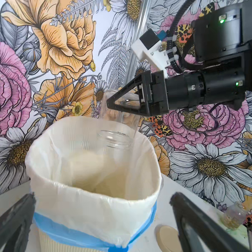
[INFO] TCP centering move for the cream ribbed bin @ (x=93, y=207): left 0.6in, then down 4.0in
